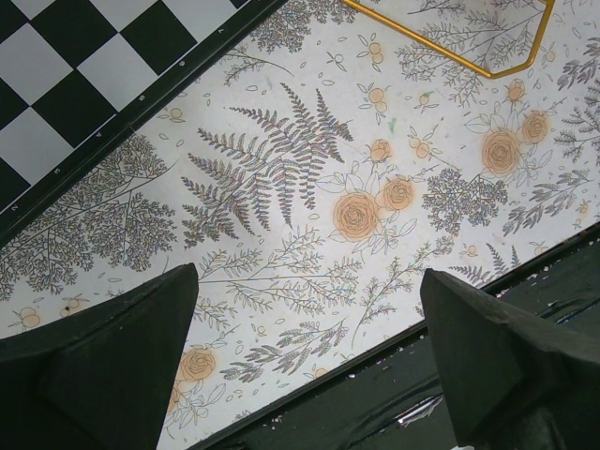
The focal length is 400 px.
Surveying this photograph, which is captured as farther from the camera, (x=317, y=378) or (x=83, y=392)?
(x=317, y=378)

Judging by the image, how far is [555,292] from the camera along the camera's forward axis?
1.253 feet

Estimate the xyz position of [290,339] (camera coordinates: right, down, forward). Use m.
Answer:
(-0.008, 0.095, 0.334)

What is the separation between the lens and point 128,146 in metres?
0.292

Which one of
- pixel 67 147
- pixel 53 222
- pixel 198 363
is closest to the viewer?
pixel 67 147

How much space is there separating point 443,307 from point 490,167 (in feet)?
0.897

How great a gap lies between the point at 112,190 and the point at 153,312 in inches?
8.25

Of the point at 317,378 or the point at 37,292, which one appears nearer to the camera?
the point at 37,292

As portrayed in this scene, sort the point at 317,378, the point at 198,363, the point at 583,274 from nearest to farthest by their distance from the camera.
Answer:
the point at 198,363 → the point at 317,378 → the point at 583,274

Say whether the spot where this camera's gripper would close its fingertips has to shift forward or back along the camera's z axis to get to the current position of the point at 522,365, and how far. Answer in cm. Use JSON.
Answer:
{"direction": "back", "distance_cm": 7.1}

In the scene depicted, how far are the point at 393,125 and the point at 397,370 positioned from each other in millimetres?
215

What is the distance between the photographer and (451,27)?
1.088 ft

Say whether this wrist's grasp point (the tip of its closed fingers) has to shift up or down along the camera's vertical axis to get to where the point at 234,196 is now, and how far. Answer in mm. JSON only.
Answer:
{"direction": "up", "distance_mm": 42}

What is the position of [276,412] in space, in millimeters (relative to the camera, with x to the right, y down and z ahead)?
(-20, 158, 338)

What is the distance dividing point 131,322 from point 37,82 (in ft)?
0.756

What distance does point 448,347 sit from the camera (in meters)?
0.120

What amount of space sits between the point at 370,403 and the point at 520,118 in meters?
0.289

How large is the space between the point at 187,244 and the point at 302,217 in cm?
9.1

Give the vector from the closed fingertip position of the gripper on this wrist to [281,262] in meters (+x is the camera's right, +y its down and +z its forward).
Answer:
(-0.018, 0.009, 0.176)

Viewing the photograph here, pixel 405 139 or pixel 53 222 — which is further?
pixel 405 139

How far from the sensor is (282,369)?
0.336 m

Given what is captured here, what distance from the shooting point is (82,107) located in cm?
26.5

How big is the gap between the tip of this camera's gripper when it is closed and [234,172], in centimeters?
17.9

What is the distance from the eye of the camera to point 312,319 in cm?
33.6

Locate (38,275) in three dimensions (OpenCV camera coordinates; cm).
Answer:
(-18.5, 3.6, 29.0)

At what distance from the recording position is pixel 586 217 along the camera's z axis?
15.01 inches

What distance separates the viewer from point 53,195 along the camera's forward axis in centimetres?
26.8
